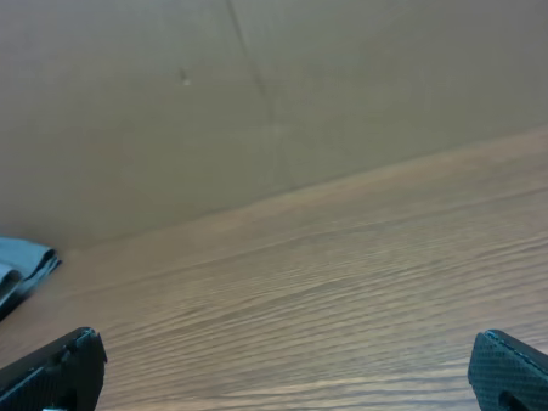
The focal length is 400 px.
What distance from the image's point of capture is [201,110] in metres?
0.598

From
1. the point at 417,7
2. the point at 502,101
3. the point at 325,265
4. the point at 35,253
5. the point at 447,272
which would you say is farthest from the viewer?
the point at 35,253

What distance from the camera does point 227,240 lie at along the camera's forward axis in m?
0.578

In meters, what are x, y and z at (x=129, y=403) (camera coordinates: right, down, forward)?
(-0.131, 0.180, 0.361)

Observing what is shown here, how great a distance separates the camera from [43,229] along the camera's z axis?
2.465 feet

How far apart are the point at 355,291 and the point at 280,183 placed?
11.52 inches

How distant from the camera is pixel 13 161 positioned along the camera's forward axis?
0.682 meters

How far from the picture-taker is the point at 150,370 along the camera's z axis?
390 mm

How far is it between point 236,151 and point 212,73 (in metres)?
0.122

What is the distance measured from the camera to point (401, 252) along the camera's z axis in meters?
0.410

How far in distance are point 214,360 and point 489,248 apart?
0.280 m

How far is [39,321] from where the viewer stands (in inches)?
22.15

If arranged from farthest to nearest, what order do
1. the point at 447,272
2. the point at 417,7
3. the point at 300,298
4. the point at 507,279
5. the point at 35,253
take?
the point at 35,253
the point at 417,7
the point at 300,298
the point at 447,272
the point at 507,279

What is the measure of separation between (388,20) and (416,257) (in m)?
0.315

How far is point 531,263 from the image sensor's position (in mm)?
333

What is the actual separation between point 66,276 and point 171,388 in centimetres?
41.0

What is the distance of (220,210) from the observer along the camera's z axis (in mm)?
681

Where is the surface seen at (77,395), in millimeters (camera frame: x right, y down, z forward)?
(-42, 41, 85)

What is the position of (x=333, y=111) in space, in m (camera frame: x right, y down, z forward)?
(0.088, -0.138, 0.575)

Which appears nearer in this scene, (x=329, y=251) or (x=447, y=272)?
(x=447, y=272)

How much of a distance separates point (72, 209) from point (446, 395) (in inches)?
26.54

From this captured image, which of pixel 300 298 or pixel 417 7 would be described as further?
pixel 417 7

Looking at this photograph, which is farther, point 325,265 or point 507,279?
point 325,265
